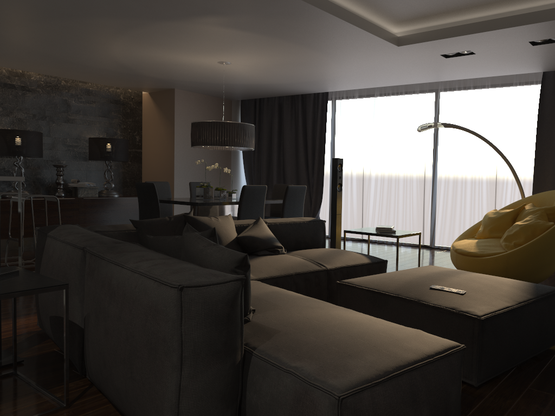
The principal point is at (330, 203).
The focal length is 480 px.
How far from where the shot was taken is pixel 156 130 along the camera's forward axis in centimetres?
829

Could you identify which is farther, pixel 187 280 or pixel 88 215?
pixel 88 215

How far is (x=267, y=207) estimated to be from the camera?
29.1 feet

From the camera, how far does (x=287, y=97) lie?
8669mm

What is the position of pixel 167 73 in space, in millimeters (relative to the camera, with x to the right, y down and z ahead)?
(-2317, -1850, 6817)

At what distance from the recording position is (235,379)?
5.78ft

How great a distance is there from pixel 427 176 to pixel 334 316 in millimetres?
5616

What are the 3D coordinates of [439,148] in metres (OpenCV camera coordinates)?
(1.70, -0.85, 7.41)

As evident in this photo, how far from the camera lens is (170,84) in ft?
25.0

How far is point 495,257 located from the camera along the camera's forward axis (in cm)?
437

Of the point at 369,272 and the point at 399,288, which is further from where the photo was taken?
the point at 369,272

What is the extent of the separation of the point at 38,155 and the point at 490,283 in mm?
6430

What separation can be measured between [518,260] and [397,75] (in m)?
3.29

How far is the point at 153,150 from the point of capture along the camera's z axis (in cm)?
836

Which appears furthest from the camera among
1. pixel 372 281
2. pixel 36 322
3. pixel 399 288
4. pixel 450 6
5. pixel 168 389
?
pixel 450 6

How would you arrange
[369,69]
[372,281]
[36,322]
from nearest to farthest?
[372,281] → [36,322] → [369,69]

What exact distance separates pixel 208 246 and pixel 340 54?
13.0 feet

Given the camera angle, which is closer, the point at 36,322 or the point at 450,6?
the point at 36,322

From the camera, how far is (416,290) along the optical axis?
2.80m

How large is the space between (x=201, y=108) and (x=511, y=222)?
18.8 feet

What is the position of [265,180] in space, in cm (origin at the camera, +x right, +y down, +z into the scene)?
(-120, -43, 889)

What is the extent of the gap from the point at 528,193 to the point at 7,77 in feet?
25.0

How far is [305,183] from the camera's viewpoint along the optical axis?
8568 mm
